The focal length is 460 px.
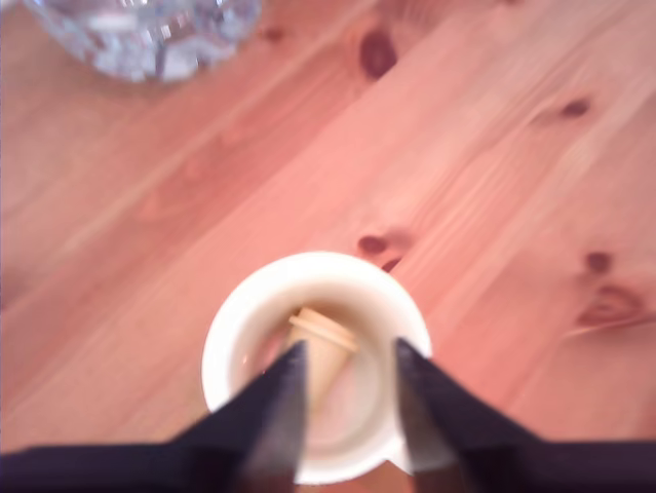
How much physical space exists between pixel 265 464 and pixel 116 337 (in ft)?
0.637

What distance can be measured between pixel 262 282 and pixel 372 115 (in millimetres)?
167

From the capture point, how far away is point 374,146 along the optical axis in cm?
29.3

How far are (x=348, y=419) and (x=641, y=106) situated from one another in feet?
0.906

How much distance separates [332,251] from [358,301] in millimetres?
79

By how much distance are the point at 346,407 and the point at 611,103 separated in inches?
10.26

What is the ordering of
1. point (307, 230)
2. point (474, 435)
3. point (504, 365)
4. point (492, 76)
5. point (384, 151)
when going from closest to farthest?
point (474, 435) → point (504, 365) → point (307, 230) → point (384, 151) → point (492, 76)

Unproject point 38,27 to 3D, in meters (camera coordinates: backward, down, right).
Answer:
(-0.327, -0.154, -0.203)

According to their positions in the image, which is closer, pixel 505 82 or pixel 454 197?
pixel 454 197

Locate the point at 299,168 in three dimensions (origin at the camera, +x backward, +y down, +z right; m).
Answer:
(-0.287, -0.048, -0.018)

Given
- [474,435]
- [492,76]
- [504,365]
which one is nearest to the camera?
[474,435]

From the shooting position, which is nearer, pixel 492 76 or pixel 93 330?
pixel 93 330

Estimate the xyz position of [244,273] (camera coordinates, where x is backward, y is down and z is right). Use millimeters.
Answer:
(-262, 15, -47)

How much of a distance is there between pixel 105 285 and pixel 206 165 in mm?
91

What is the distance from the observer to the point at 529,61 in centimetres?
31.9

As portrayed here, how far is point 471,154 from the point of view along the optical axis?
0.292 meters

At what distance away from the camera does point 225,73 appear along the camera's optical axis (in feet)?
1.027

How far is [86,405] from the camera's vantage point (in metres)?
0.237

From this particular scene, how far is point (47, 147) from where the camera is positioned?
0.956ft

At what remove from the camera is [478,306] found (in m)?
0.256

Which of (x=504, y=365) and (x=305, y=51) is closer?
(x=504, y=365)

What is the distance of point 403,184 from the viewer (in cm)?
28.4

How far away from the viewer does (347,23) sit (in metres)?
0.330
